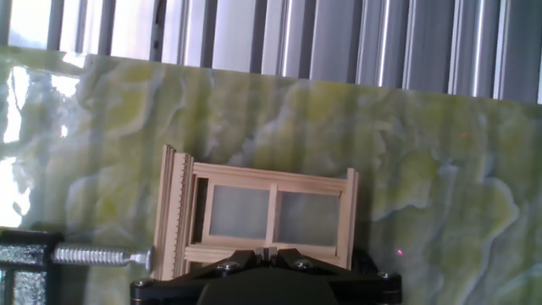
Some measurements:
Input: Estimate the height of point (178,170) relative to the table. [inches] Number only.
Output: 0.8
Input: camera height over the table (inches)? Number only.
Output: 12.0
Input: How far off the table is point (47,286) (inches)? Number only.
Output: 0.8
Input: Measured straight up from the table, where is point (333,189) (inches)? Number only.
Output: 0.8
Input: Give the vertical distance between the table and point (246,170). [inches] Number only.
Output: 0.6
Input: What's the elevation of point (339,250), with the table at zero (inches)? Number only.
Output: 0.8
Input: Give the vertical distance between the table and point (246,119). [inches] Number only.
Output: 0.0
